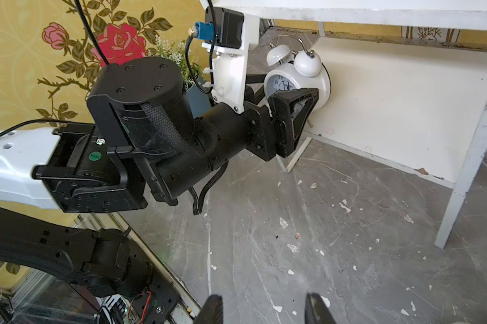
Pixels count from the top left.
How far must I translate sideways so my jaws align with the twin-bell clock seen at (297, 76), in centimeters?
Right: 4.8 centimeters.

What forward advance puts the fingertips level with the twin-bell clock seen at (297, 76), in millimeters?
279 millimeters.

